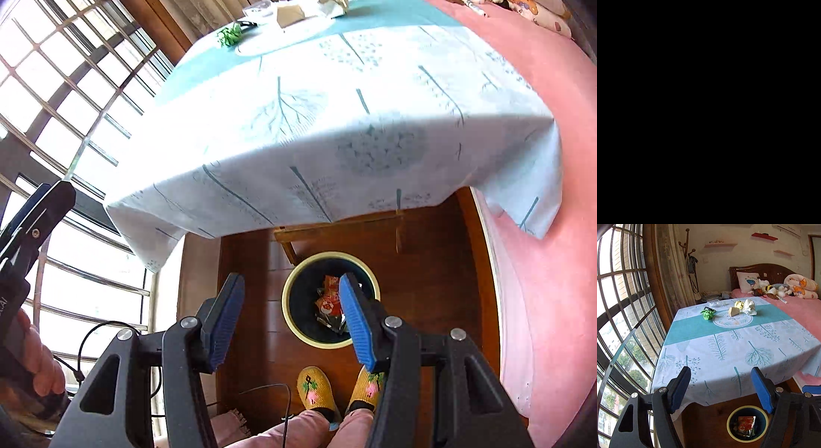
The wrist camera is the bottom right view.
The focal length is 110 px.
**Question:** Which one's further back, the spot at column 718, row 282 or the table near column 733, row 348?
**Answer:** the spot at column 718, row 282

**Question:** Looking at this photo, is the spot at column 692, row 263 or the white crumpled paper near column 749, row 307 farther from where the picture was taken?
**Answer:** the spot at column 692, row 263

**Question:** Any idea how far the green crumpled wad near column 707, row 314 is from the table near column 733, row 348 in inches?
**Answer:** ~10.3 inches

